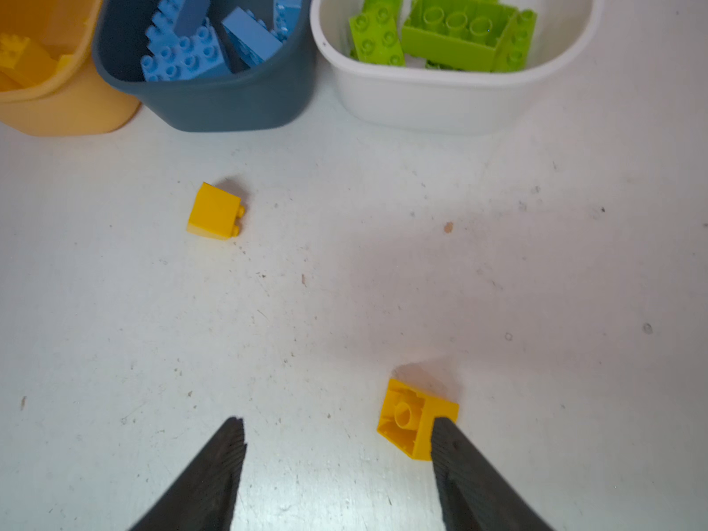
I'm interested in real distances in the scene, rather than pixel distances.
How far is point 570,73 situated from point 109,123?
1.255ft

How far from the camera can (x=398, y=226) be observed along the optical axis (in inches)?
8.65

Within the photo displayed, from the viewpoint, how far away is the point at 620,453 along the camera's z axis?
17.9 centimetres

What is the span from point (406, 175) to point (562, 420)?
176 mm

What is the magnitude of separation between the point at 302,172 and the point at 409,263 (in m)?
0.109

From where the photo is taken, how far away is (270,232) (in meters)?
0.229

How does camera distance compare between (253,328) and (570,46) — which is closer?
(570,46)

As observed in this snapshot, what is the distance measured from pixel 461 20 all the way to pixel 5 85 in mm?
417

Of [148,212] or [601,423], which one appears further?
[148,212]

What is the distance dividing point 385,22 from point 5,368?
39.8cm

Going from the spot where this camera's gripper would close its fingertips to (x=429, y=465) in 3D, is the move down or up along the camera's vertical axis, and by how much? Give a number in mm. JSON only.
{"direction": "down", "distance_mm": 64}

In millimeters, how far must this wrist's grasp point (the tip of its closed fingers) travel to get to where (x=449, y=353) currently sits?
125

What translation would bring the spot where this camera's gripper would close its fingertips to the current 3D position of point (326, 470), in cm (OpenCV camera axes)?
(-1.0, 7.3, 9.6)

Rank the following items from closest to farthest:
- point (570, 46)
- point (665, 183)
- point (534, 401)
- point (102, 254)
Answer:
point (570, 46), point (534, 401), point (665, 183), point (102, 254)

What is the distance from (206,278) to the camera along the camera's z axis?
0.743ft

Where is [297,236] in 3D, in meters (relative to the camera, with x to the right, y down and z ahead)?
(-0.045, -0.021, 0.226)

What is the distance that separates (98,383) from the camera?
0.713 feet

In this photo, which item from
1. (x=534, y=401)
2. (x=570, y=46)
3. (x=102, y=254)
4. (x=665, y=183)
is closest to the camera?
(x=570, y=46)

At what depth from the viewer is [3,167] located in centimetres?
27.5

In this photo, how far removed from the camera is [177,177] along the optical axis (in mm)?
250

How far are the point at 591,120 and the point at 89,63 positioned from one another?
1.216 ft

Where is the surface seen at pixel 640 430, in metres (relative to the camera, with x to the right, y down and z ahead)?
(0.161, 0.087, 0.180)

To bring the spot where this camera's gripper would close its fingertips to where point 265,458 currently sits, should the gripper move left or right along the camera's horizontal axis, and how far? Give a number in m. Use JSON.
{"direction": "left", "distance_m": 0.052}

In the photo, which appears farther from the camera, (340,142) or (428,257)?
(340,142)

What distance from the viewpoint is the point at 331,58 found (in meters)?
0.179

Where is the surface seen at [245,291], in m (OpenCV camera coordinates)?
(-0.084, 0.019, 0.221)

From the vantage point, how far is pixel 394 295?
210 mm
